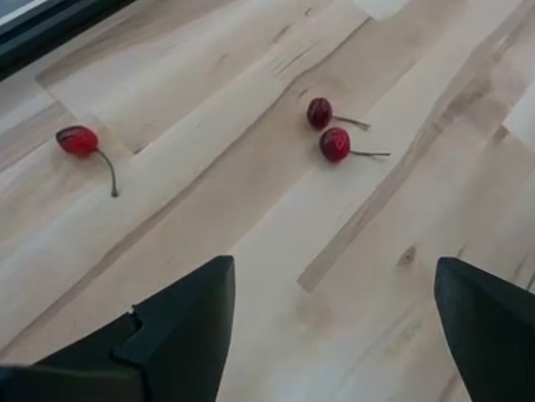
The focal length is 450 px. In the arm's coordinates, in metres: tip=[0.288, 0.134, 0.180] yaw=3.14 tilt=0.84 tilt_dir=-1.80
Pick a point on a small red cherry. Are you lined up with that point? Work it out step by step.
Small red cherry: pixel (334, 139)
Going straight down, the gripper lands at: (243, 361)
Offset right in the picture ≈ 0.053 m
Offset up in the picture ≈ 0.144 m
Picture right, in the arm's axes = (cos(yaw), sin(yaw)) = (cos(3.14), sin(3.14)) = (-1.000, 0.002)
Picture up, in the arm's axes = (-sin(yaw), cos(yaw)) = (-0.002, -1.000)
Move = offset right · picture right + offset up · picture up = 0.053 · (-1.000, 0.002) + 0.144 · (-0.002, -1.000) = (-0.053, -0.144) m
New position = tip + move = (0.288, 0.134) + (-0.053, -0.144) = (0.235, -0.010) m
Distance to move = √((-0.053)² + (-0.144)²) = 0.153 m
Lined up (within 0.02 m)? 0.153 ≥ 0.02, so no
